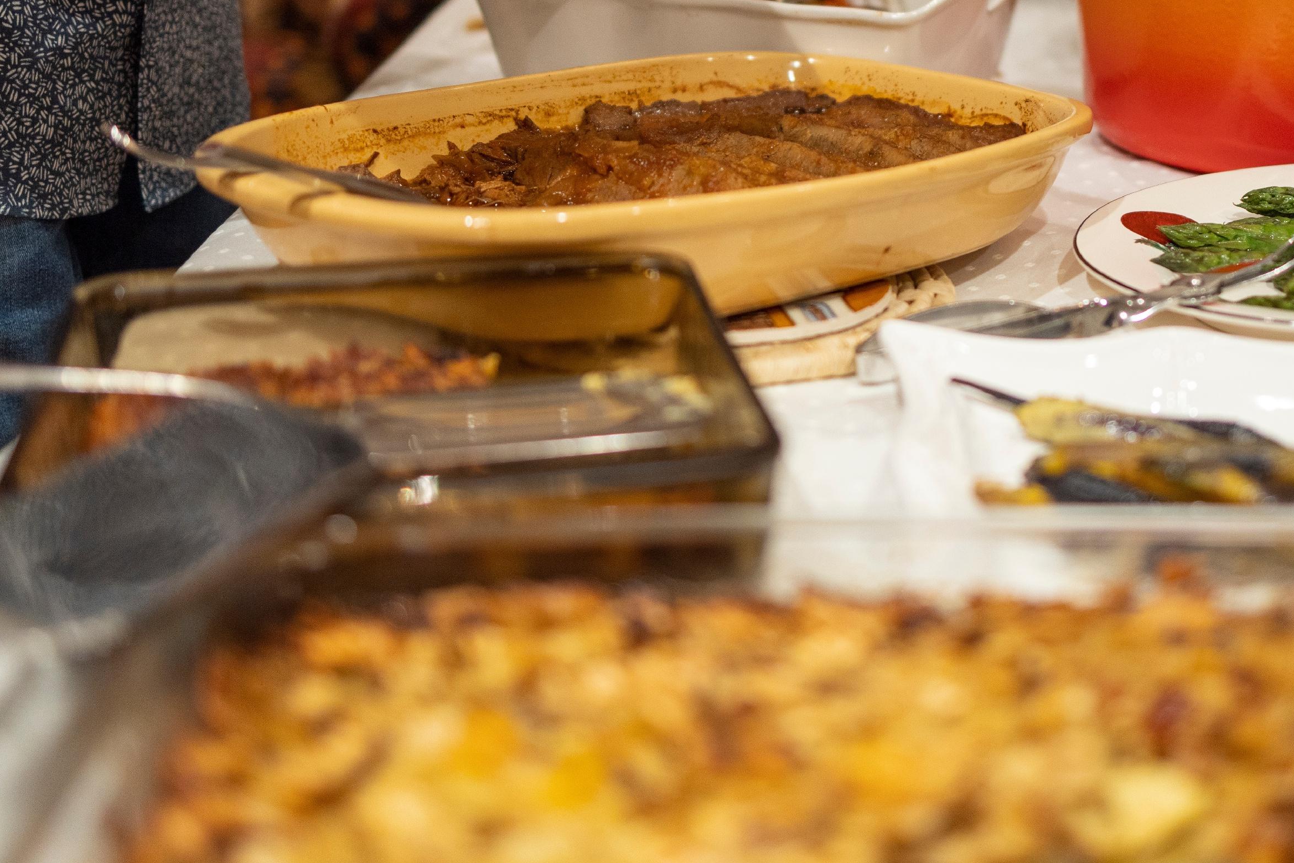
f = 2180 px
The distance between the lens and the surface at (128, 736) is 486 mm.
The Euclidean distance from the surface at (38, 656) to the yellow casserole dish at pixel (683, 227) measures 284 mm.
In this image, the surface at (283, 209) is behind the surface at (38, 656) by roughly 236 mm.
